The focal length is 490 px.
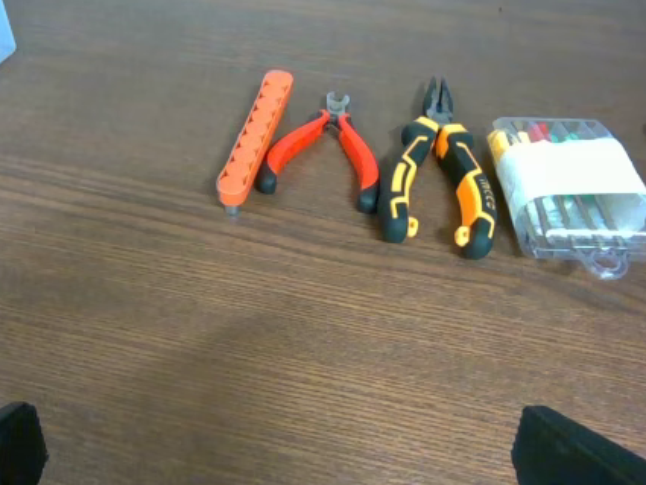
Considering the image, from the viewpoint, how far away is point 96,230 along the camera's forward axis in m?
0.262

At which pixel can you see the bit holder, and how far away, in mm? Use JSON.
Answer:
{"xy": [254, 137], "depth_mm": 298}

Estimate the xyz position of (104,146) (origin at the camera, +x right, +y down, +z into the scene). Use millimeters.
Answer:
(-141, -62, 305)

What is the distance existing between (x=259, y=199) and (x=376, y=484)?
16.3 centimetres

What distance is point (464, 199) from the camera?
28.9 cm

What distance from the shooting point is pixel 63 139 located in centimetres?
30.5

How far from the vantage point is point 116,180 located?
11.33 inches

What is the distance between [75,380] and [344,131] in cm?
21.6

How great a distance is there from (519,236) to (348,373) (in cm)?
12.9

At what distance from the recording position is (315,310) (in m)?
0.247

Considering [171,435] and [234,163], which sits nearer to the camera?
[171,435]

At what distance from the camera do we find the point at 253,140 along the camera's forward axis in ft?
0.973

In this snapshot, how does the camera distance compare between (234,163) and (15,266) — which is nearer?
(15,266)

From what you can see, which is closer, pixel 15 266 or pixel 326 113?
pixel 15 266

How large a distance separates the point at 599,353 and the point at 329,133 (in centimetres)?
20.1

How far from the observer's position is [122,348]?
0.221 meters

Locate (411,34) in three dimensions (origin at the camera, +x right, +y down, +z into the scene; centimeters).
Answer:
(7.5, -18.0, 43.6)

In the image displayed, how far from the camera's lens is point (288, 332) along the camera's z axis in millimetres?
238
